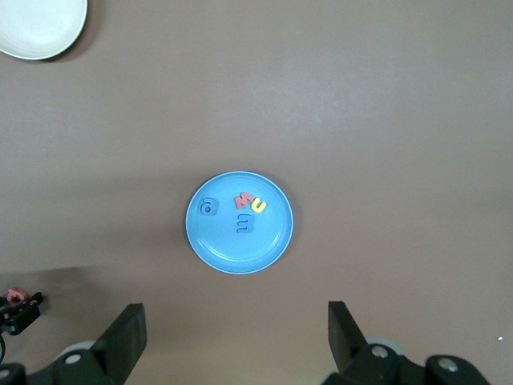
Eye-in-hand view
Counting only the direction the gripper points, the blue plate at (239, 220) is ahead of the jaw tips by 423 mm.
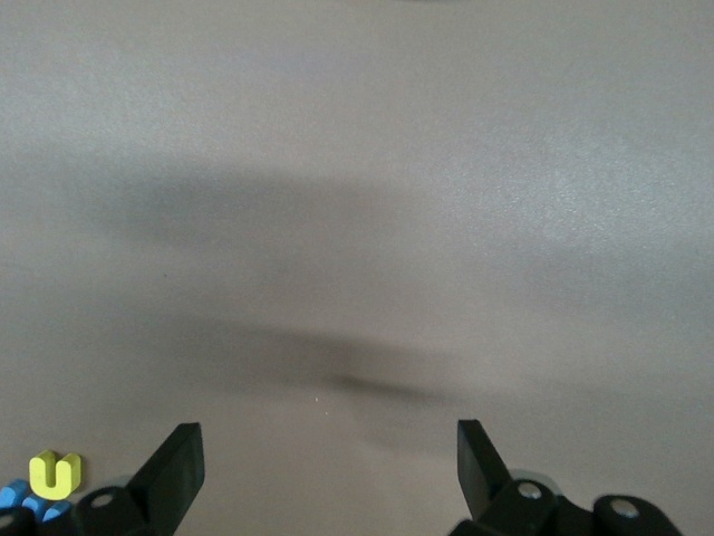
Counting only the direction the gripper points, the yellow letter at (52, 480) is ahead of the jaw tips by 66 mm.
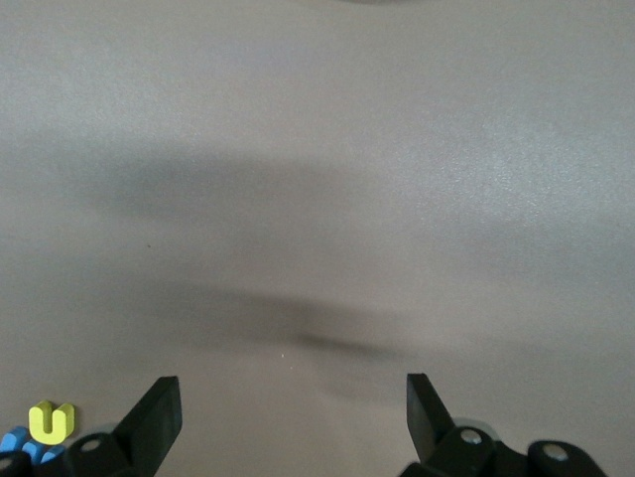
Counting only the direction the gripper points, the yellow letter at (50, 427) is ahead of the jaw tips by 67 mm.
